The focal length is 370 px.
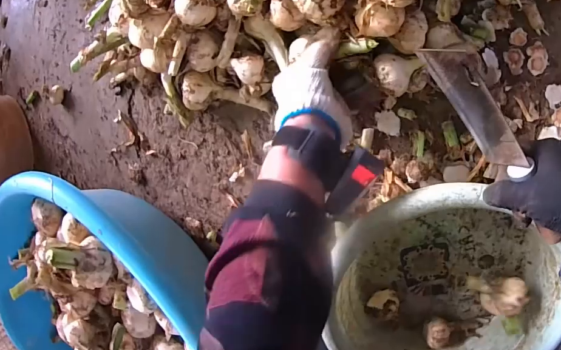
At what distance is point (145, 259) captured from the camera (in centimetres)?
38.3

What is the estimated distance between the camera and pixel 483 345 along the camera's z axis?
0.452 metres

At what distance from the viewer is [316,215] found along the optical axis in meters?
0.325

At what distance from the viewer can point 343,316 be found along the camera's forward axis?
0.458 m

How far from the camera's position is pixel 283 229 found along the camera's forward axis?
0.936ft

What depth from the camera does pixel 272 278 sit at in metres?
0.275

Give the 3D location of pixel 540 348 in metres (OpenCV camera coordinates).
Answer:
(0.330, 0.242, 0.366)

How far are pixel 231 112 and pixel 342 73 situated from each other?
0.628 feet

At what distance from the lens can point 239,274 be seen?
281mm

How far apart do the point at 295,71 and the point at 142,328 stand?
38.5 centimetres

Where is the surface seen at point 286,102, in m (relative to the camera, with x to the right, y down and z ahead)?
(0.005, -0.069, 0.356)

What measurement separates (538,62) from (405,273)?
13.78 inches

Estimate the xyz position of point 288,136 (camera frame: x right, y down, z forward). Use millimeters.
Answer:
(7, -34, 332)

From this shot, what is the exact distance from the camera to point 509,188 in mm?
259

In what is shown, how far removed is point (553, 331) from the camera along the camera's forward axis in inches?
13.98
